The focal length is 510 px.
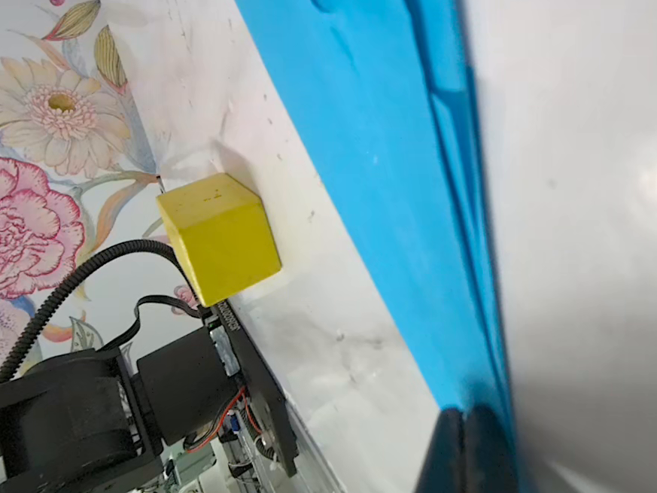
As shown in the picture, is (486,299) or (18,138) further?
(18,138)

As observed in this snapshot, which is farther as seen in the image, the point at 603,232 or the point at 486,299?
the point at 486,299

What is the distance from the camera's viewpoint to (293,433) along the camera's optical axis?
0.372 meters

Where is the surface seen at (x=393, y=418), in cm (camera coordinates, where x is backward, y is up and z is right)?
(-15.3, -4.5, 2.0)

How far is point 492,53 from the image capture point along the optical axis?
5.5cm

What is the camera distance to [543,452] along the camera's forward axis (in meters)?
0.084

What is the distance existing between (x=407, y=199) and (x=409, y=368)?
5.2 cm

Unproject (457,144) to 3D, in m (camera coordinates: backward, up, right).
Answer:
(-0.066, 0.013, 0.017)

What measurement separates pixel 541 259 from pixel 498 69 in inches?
0.97

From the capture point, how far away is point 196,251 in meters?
0.201

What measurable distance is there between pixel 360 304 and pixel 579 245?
91 mm

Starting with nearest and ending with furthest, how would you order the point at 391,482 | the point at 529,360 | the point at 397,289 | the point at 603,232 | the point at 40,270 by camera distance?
the point at 603,232 → the point at 529,360 → the point at 397,289 → the point at 391,482 → the point at 40,270

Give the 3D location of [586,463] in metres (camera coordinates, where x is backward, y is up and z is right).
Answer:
(-0.073, -0.030, 0.038)

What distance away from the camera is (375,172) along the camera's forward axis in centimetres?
9.4

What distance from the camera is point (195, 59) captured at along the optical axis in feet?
0.727

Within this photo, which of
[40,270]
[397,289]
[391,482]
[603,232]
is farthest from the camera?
[40,270]

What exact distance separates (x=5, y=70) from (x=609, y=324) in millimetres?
675

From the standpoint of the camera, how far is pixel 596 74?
4.3cm

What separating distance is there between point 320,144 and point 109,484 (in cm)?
31.9

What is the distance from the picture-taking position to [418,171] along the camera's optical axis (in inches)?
3.07

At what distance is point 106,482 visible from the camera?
371mm

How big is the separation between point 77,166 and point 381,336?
0.608 metres

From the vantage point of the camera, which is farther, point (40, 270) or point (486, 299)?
point (40, 270)
